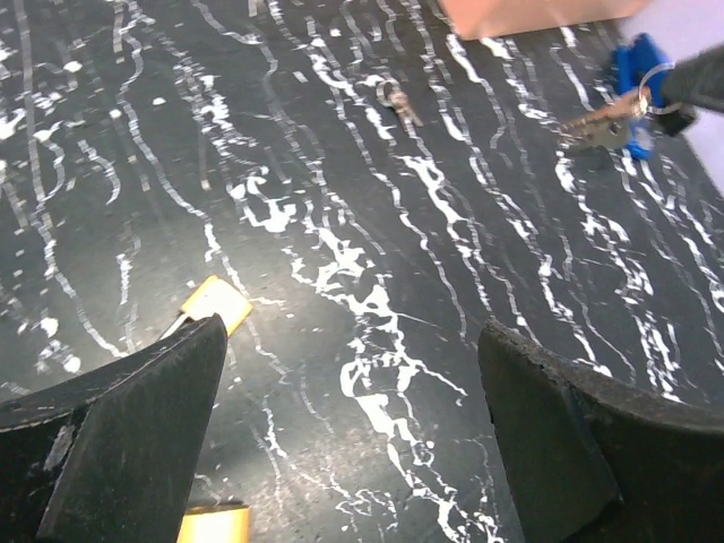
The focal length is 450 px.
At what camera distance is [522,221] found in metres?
0.37

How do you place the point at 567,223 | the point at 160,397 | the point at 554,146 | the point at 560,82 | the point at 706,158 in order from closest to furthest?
the point at 160,397
the point at 567,223
the point at 554,146
the point at 560,82
the point at 706,158

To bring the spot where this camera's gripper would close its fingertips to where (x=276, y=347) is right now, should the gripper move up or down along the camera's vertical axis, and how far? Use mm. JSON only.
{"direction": "down", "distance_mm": 24}

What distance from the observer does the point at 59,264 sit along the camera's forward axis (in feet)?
0.74

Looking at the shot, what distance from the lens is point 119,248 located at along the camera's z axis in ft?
0.78

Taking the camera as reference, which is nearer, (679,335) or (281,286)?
(281,286)

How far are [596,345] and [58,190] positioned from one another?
1.296 ft

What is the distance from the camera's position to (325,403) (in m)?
0.26

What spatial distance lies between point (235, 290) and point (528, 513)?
0.19 meters

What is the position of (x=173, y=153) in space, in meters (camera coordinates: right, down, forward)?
(-0.108, -0.073, 0.266)

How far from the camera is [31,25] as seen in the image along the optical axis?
25.4 centimetres

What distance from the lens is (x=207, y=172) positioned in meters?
0.27

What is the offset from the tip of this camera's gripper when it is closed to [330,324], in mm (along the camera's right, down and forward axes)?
(-12, 12, 126)

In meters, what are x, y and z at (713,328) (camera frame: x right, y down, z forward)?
(0.360, 0.054, 0.439)

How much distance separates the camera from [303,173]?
0.980 ft

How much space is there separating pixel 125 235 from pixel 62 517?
0.20 m

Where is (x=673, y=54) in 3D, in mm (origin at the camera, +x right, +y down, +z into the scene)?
(394, -271, 540)

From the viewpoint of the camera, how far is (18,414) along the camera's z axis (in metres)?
0.07

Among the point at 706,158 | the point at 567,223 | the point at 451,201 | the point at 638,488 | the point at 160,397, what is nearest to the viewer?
the point at 638,488

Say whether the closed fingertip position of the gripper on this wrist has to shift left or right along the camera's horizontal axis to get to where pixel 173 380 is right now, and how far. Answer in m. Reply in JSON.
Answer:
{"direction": "left", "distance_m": 0.043}

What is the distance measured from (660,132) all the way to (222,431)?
507 mm

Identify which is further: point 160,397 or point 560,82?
point 560,82

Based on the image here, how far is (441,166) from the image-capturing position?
35.2 centimetres

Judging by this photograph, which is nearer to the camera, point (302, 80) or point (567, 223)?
point (302, 80)

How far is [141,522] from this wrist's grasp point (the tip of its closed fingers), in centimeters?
7.8

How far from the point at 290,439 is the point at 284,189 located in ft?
0.50

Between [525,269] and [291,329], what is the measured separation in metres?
0.20
